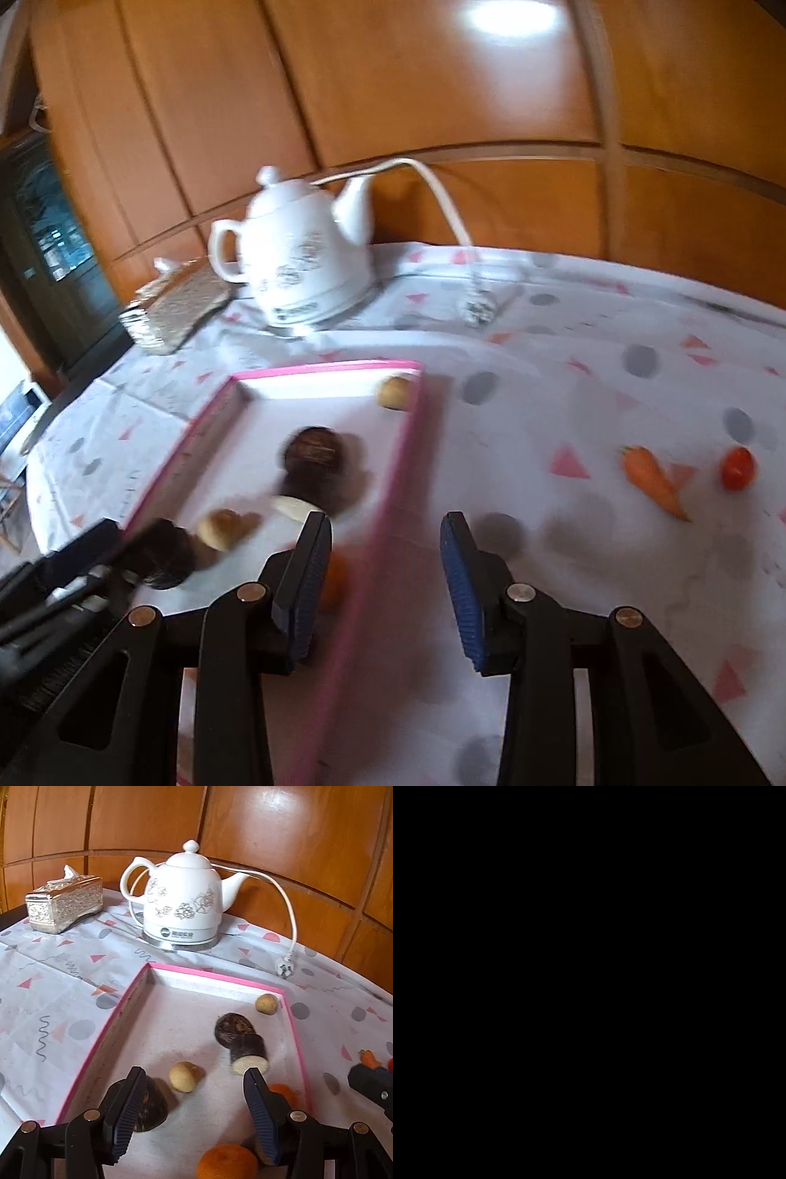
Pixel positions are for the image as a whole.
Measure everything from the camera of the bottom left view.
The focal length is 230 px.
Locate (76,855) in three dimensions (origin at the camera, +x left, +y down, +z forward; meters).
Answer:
(0.389, -0.439, 0.580)

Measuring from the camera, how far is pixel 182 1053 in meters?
0.210

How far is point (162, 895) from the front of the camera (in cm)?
35.1

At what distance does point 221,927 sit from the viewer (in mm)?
484

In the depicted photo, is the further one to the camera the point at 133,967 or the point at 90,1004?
the point at 133,967

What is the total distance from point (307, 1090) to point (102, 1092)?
0.178 metres

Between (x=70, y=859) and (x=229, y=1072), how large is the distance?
0.792 meters

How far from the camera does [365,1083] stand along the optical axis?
10.3 centimetres

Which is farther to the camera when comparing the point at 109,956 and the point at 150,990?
the point at 109,956

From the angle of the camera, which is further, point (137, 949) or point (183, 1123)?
point (137, 949)

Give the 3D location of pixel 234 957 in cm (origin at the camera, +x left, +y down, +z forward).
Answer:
(-6.7, -4.6, 39.3)

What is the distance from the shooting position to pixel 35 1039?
0.191 m

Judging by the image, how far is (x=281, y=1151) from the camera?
5.3 cm

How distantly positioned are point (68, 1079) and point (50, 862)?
84.2 cm

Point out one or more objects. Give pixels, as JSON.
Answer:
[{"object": "orange", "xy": [283, 1092]}]

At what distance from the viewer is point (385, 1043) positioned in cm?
28.7

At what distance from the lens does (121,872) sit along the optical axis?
567 millimetres

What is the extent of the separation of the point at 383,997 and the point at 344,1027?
247 mm
